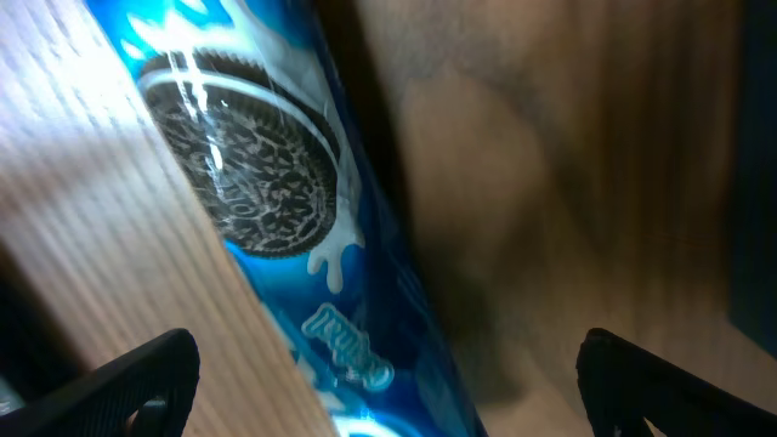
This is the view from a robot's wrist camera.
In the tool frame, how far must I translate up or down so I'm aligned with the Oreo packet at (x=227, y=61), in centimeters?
Up by 6.7 centimeters
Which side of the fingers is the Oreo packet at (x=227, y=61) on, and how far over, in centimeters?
Left by 2.9 centimeters
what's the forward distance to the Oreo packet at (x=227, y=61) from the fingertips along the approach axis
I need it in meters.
0.007 meters
